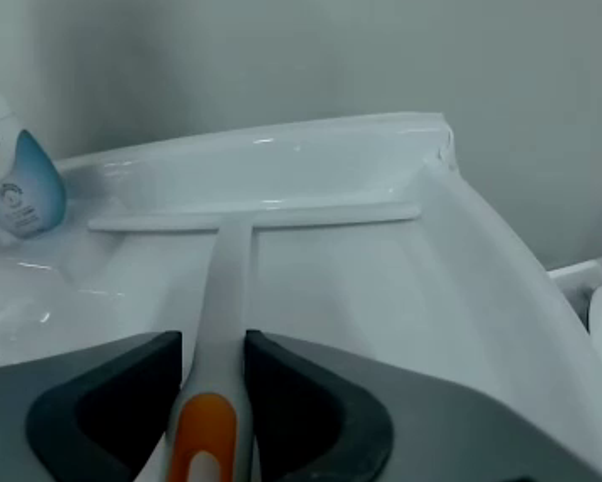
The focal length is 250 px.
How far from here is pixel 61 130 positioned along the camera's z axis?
255 millimetres

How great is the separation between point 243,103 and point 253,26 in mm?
93

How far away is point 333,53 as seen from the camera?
0.253 meters

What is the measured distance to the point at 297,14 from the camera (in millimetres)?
219

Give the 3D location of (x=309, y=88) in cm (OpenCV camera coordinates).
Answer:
(1.9, -17.9, 27.8)

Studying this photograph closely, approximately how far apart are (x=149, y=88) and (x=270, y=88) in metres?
0.158

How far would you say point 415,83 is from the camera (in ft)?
0.942

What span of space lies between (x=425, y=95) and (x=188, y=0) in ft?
1.014

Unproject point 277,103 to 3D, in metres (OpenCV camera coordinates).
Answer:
(-0.021, -0.167, 0.286)

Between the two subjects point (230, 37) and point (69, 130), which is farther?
point (69, 130)

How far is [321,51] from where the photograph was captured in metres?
0.250

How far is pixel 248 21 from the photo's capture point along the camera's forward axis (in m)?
0.216

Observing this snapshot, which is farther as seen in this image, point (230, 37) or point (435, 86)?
point (435, 86)

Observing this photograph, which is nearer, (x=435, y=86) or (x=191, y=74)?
(x=191, y=74)

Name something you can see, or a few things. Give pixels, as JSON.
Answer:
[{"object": "squeegee", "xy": [218, 263]}]

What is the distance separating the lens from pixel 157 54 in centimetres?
22.1

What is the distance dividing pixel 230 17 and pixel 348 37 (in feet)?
0.441

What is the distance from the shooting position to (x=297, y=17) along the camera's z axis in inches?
8.72
